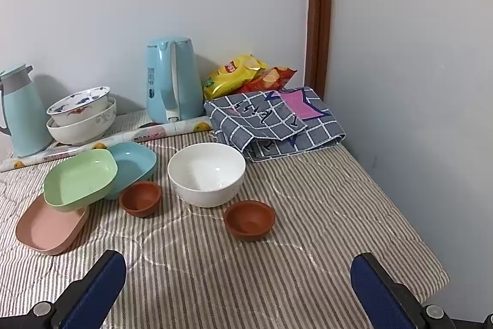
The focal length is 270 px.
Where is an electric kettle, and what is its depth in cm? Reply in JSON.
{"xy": [174, 89], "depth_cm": 52.9}
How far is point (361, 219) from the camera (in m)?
0.395
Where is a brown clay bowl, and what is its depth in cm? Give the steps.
Position in the image: (249, 221)
Opposite edges: (224, 220), (275, 220)
Size in the image = 275 − 224 = 51 px
True size ≈ 7.1 cm
Depth = focal length × true size ÷ size in the image = 270 × 7.1 ÷ 51 = 37.6 cm
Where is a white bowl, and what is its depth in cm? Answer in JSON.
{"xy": [206, 172], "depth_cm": 45.2}
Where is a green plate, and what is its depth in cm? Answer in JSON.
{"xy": [81, 180], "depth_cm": 42.3}
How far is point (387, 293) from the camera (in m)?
0.076
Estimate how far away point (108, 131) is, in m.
0.626
